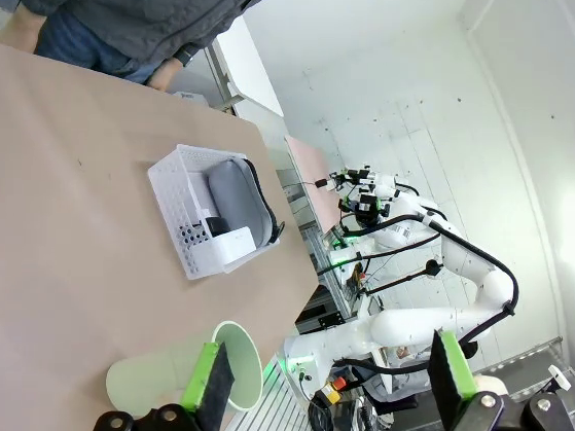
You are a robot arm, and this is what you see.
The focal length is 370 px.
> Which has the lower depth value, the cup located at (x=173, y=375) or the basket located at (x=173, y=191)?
The cup
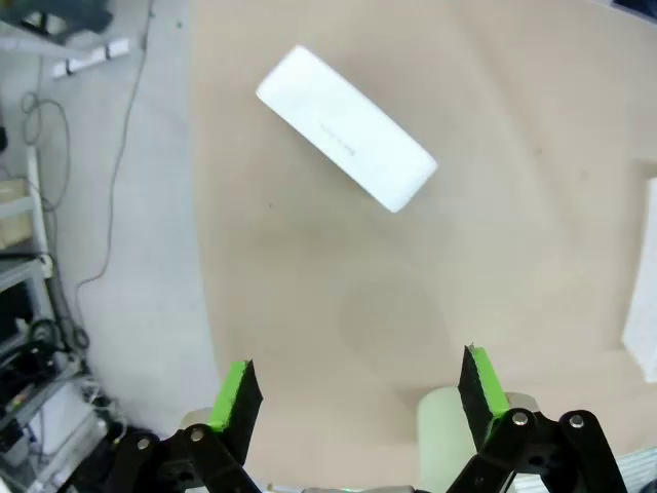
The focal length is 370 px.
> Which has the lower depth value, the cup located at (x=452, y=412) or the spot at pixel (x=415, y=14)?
The spot at pixel (x=415, y=14)
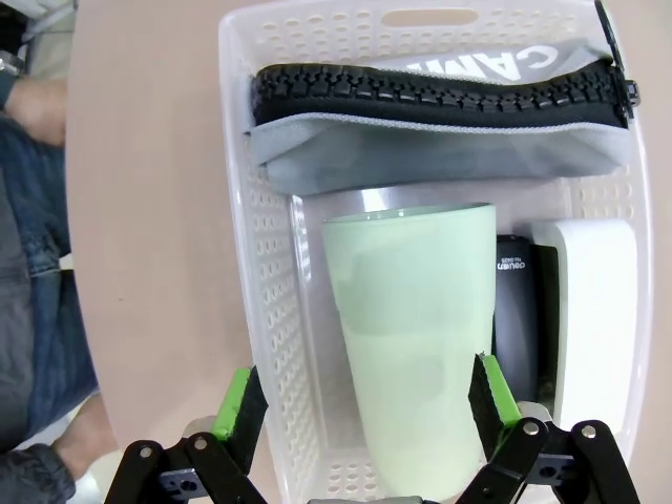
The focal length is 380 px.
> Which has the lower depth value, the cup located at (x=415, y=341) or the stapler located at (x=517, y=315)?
The cup
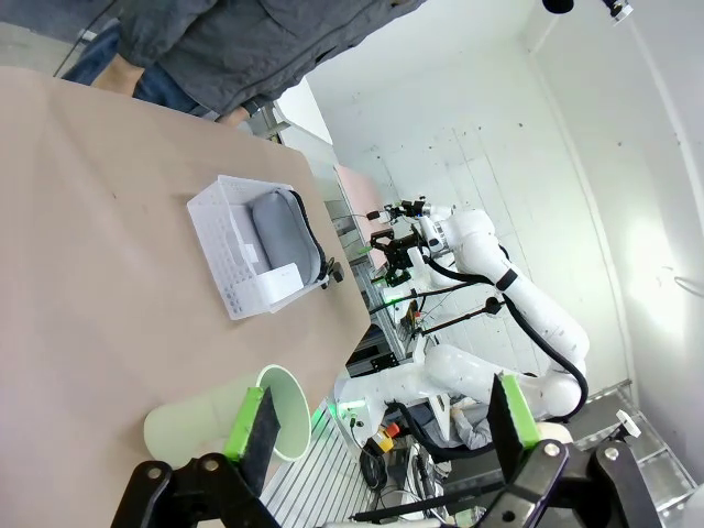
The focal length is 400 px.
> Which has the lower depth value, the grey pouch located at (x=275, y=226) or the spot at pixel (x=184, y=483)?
The spot at pixel (x=184, y=483)
